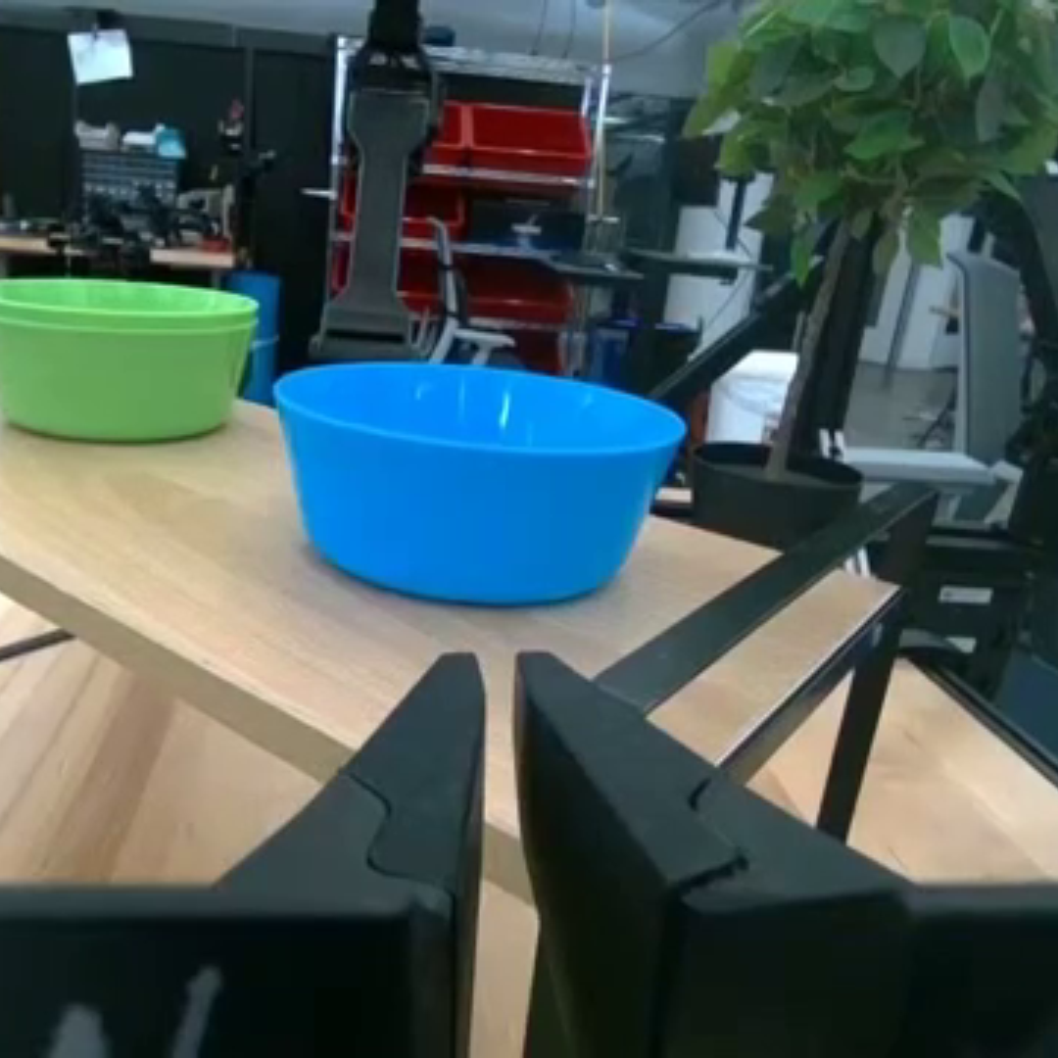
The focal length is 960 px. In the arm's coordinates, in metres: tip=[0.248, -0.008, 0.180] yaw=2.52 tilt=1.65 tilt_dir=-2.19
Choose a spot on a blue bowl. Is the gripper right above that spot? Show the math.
Blue bowl: at (477, 471)
Going straight down, the gripper lands: below the picture
Error right in the picture: about 0.004 m
Error up in the picture: about 0.125 m
Picture right, in the arm's axes = (cos(yaw), sin(yaw)) = (cos(2.52), sin(2.52)) = (-0.813, 0.582)
Picture up, in the arm's axes = (-sin(yaw), cos(yaw)) = (-0.582, -0.813)
Move = error right * picture right + error up * picture up = 0.004 * (-0.813, 0.582) + 0.125 * (-0.582, -0.813) = (-0.076, -0.099) m
Target = tip + move = (0.248, -0.008) + (-0.076, -0.099) = (0.172, -0.107) m
Length of the move = sqrt((-0.076)^2 + (-0.099)^2) = 0.125 m
Lined up (within 0.02 m)? 0.125 >= 0.02, so no
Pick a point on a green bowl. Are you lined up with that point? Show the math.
Green bowl: at (92, 383)
Going straight down, the gripper lands: below the picture
Error right in the picture: about -0.134 m
Error up in the picture: about 0.261 m
Picture right, in the arm's axes = (cos(yaw), sin(yaw)) = (cos(2.52), sin(2.52)) = (-0.813, 0.582)
Picture up, in the arm's axes = (-sin(yaw), cos(yaw)) = (-0.582, -0.813)
Move = error right * picture right + error up * picture up = -0.134 * (-0.813, 0.582) + 0.261 * (-0.582, -0.813) = (-0.043, -0.290) m
Target = tip + move = (0.248, -0.008) + (-0.043, -0.290) = (0.205, -0.298) m
Length of the move = sqrt((-0.043)^2 + (-0.290)^2) = 0.293 m
Lined up (within 0.02 m)? 0.293 >= 0.02, so no
